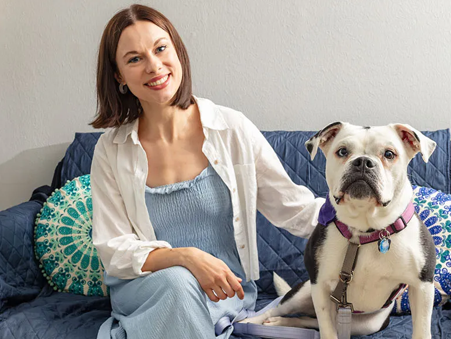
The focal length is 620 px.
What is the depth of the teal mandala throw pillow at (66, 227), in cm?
202.3
